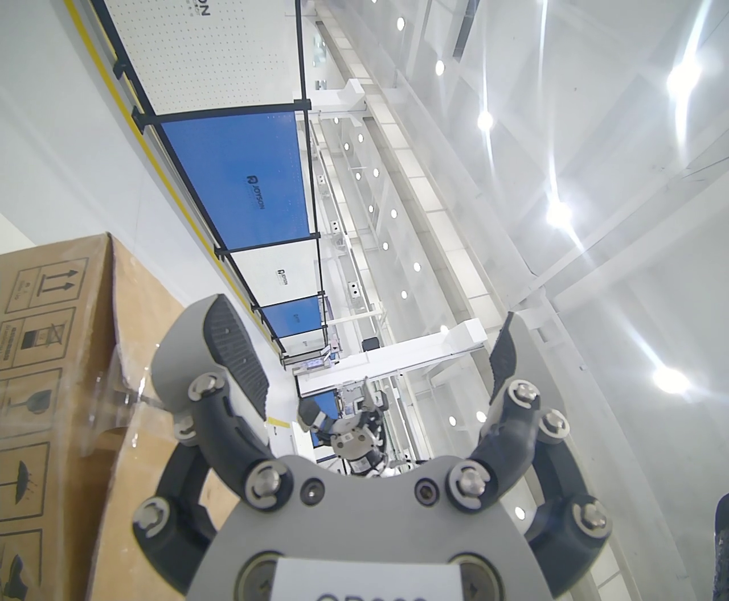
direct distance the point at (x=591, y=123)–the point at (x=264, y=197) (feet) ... 23.9
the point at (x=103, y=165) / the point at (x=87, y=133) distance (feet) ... 0.5
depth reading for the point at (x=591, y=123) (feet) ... 18.6
